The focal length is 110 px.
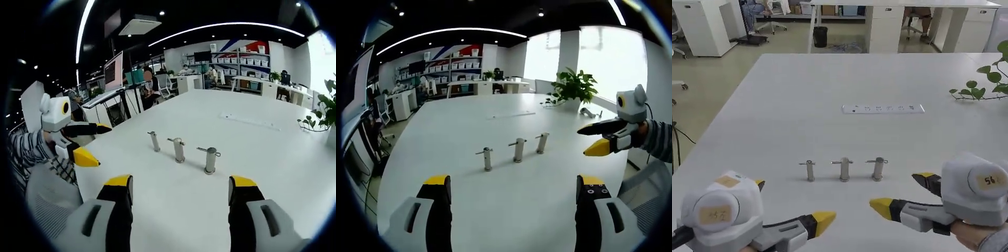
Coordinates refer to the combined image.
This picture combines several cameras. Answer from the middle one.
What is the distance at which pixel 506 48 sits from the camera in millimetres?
4800

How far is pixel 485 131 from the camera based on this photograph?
0.417 m

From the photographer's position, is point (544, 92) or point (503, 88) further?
point (503, 88)

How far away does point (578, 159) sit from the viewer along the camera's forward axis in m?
0.301

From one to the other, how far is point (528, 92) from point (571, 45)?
204.6 cm

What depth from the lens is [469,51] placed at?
13.736 ft

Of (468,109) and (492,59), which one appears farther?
(492,59)

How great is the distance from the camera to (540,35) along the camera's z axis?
9.634 feet

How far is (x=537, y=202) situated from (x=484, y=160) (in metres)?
0.146

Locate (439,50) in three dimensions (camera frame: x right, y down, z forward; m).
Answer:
(-3.428, -3.697, 3.494)

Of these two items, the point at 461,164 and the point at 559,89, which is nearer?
the point at 461,164

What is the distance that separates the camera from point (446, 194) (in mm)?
66

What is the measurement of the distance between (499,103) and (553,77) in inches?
116.21

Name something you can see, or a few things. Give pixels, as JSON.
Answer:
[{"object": "sleeve", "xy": [659, 143]}]

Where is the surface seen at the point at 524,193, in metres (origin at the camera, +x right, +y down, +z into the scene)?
(0.027, 0.135, 0.200)

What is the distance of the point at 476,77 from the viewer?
4565 millimetres

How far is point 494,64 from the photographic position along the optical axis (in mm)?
4860

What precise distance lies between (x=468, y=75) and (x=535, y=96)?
4.363 m
